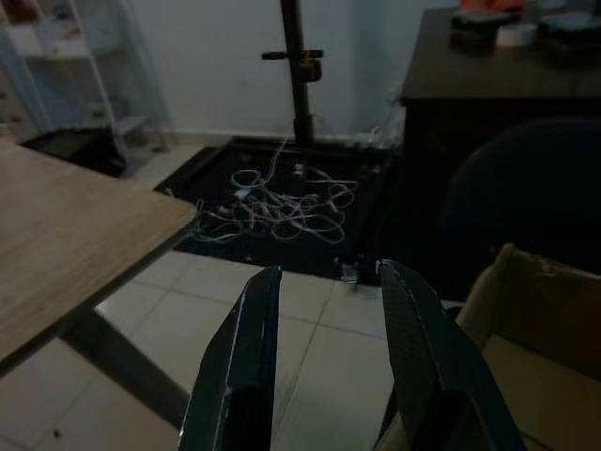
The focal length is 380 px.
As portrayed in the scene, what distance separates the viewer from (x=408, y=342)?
0.08 m

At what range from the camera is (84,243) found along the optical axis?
14.89 inches

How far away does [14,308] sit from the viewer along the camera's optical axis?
317mm

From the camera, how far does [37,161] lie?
581 millimetres

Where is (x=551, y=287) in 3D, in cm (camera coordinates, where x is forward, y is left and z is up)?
(46.1, -30.2, -8.1)

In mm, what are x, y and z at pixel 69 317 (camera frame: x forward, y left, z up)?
(309, 186, -78)

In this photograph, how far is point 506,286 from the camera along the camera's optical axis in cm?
49.9

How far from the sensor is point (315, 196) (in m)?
1.57

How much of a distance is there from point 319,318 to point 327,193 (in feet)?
1.98

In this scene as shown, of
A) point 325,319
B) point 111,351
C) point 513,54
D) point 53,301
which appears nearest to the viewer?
point 53,301

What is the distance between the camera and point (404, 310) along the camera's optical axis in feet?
0.28

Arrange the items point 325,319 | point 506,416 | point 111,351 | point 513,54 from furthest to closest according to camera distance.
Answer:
point 325,319, point 513,54, point 111,351, point 506,416

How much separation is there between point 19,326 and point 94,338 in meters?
0.14

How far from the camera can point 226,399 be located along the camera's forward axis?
0.206 feet

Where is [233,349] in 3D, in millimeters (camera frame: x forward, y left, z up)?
(72, 13, -24)

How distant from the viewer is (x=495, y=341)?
0.56m

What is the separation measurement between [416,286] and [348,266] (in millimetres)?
1087

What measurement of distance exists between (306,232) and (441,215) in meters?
0.92

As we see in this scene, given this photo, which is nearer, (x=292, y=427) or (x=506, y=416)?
(x=506, y=416)

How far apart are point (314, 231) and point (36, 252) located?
108.2cm

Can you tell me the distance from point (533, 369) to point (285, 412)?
1.990 ft

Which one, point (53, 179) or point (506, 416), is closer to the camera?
point (506, 416)

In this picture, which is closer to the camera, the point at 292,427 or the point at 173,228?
the point at 173,228
